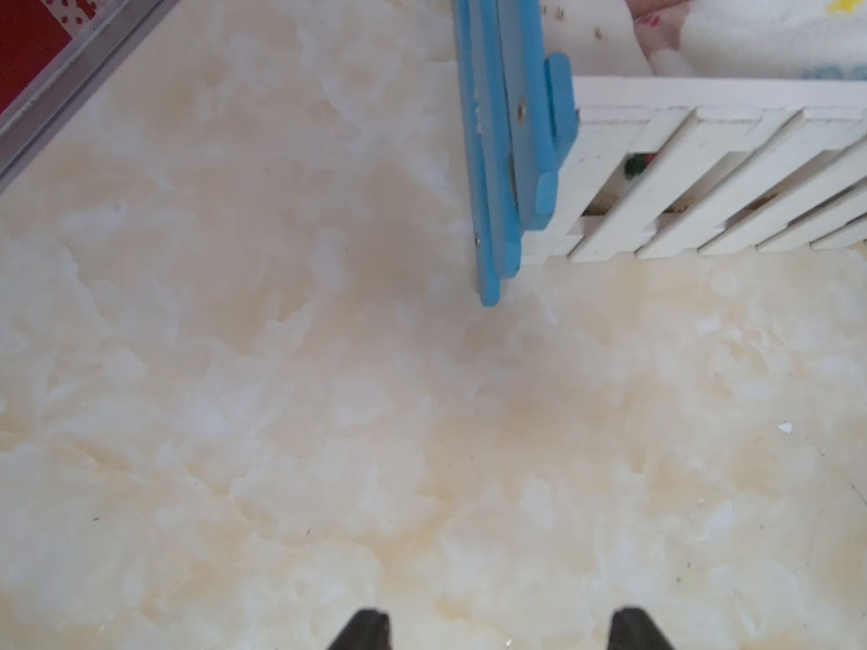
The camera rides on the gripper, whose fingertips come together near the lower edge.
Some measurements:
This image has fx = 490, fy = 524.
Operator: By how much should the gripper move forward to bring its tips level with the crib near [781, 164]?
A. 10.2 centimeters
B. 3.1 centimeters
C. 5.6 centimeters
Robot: A
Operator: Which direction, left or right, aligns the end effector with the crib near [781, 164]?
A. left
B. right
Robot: B
